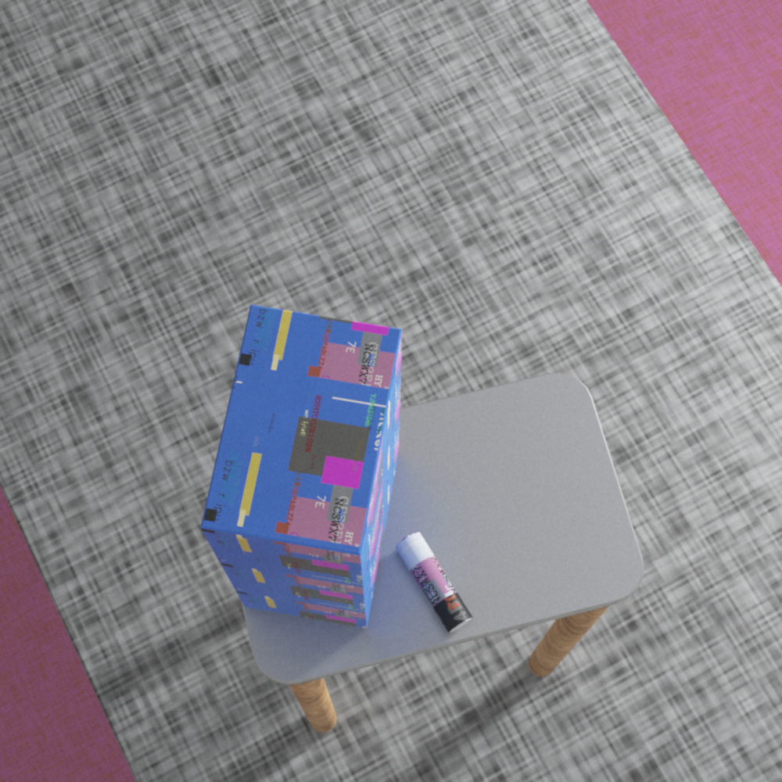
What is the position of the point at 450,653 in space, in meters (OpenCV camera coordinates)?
(0.043, 0.188, 0.979)

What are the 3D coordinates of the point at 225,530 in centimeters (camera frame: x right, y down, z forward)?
(-6.2, 5.3, 51.5)

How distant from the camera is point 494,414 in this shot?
2.331ft

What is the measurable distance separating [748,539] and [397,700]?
0.284 m

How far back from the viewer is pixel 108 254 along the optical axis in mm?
1080

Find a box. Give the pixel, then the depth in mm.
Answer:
(306, 464), 523 mm

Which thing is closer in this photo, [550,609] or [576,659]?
[550,609]

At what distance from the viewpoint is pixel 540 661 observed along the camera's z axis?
921 mm

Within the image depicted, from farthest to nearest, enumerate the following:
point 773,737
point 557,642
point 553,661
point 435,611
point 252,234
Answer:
1. point 252,234
2. point 773,737
3. point 553,661
4. point 557,642
5. point 435,611

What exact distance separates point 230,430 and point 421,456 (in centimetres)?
19.3

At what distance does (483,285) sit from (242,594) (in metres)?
0.486

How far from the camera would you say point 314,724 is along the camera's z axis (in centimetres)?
91.1

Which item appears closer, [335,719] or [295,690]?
[295,690]

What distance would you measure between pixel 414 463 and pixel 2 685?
1189mm

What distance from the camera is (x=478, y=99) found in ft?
3.695

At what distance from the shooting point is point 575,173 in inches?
43.48

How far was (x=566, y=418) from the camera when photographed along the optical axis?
27.94 inches

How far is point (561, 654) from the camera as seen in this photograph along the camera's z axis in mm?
872
